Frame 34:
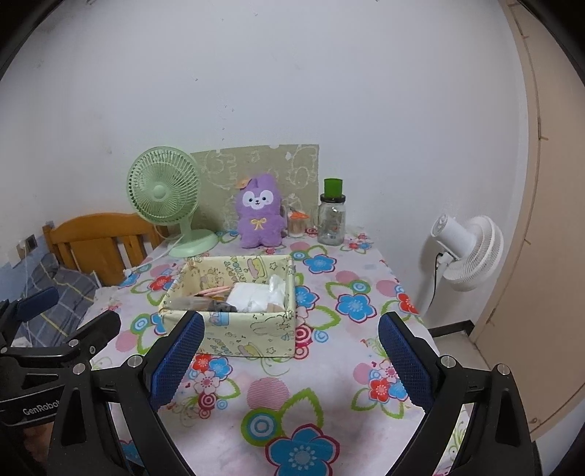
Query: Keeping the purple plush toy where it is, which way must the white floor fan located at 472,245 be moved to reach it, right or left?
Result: Left
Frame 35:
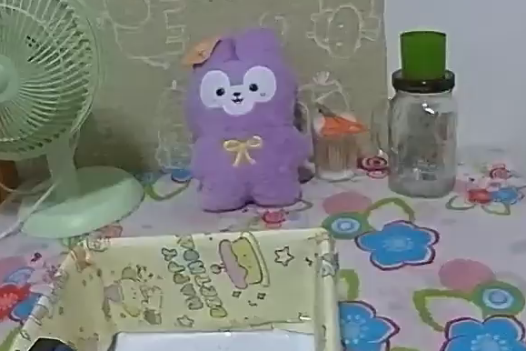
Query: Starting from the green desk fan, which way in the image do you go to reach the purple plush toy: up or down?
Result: Down
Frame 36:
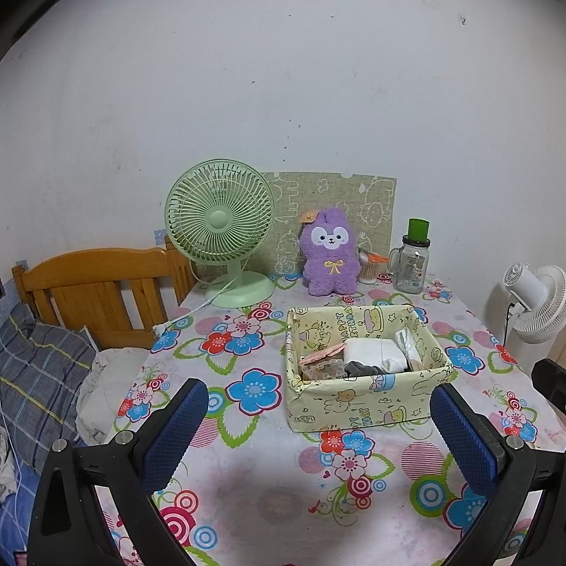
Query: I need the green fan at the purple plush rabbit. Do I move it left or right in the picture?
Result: Right
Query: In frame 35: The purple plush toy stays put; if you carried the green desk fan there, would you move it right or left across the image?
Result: Right
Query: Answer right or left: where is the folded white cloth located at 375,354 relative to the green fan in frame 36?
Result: Right
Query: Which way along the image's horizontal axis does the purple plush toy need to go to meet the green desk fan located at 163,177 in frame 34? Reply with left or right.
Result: Left
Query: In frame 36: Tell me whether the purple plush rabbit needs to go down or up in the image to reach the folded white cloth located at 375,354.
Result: Down
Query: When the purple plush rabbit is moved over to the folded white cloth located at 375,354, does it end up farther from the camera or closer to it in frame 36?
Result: Closer
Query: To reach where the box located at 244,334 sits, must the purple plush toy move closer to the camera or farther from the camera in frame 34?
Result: Closer
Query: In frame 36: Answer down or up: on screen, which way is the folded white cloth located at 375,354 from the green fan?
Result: Down
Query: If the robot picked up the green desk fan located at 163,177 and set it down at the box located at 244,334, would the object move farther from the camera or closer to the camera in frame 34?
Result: Closer
